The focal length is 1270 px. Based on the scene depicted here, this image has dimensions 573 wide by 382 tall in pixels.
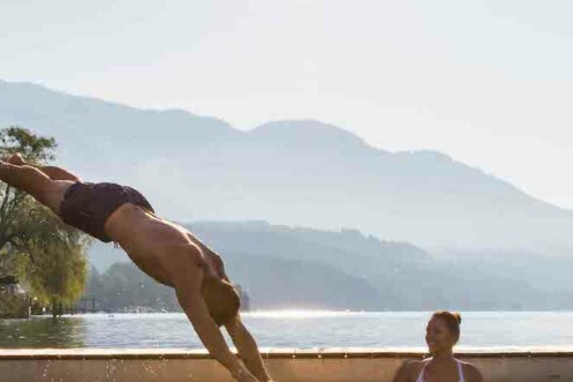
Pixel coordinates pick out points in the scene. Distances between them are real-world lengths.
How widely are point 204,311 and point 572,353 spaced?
752 centimetres

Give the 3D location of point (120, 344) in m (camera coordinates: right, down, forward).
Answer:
(-5.62, 5.21, 43.25)

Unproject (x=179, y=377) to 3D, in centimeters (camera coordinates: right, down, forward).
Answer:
(-139, 242, 1645)

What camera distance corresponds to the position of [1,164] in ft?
40.1

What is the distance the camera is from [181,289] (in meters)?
10.6

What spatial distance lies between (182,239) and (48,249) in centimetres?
7029

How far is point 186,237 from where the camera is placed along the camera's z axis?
10.7 metres

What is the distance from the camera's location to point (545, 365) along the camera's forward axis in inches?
649

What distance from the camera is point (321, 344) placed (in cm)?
4573

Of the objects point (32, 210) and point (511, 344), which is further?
point (32, 210)

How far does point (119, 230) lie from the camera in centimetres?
1119

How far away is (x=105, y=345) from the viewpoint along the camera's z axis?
4177 cm

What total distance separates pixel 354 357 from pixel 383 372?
0.44 meters

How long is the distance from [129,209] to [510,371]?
7.01 meters

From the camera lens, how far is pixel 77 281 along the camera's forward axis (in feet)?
261

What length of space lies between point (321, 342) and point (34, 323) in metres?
26.8

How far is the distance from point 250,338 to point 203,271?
3.81 feet

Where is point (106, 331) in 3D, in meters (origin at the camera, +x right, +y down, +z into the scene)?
(-8.33, 6.54, 59.28)

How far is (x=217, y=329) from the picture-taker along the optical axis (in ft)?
35.7
